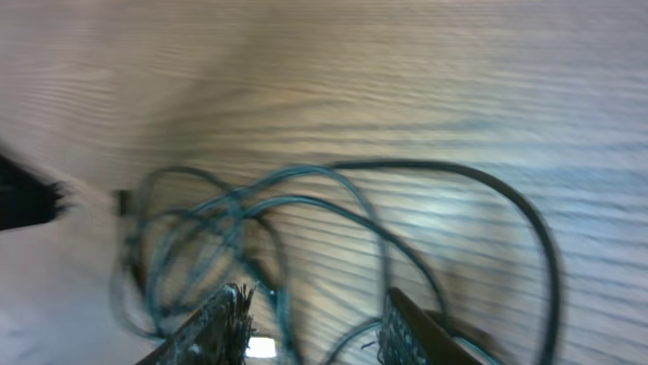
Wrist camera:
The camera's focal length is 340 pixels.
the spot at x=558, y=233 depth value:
16.9 cm
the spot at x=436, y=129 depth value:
20.3 cm
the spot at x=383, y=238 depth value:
20.4 cm
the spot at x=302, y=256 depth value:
22.4 cm
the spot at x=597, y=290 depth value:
15.8 cm
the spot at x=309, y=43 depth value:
25.5 cm
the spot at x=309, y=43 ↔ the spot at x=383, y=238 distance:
15.5 cm
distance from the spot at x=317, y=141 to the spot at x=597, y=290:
17.2 cm
